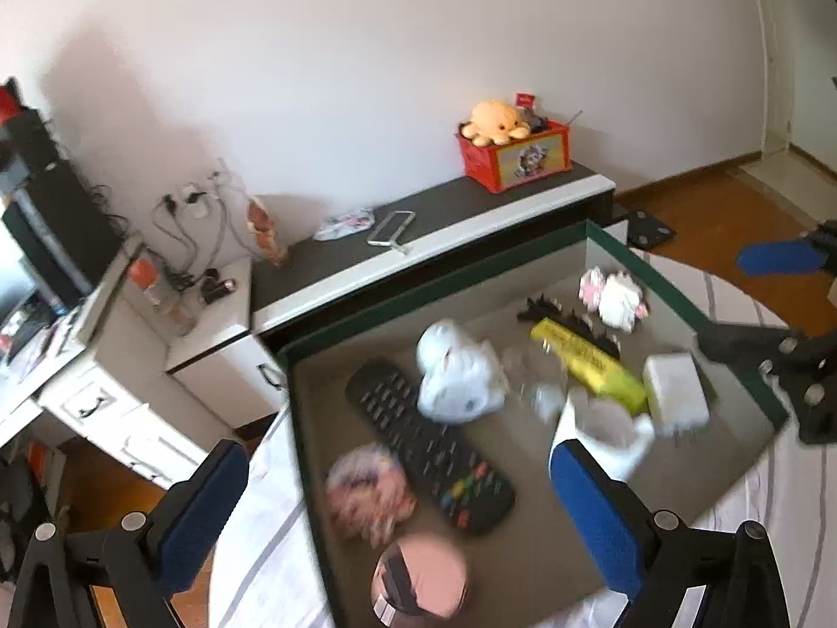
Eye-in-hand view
Query: Which one is closer up, the orange plush or the black remote?
Options: the black remote | the orange plush
Result: the black remote
Query: narrower than 3.1 in, the black remote?
Options: Yes | No
Result: Yes
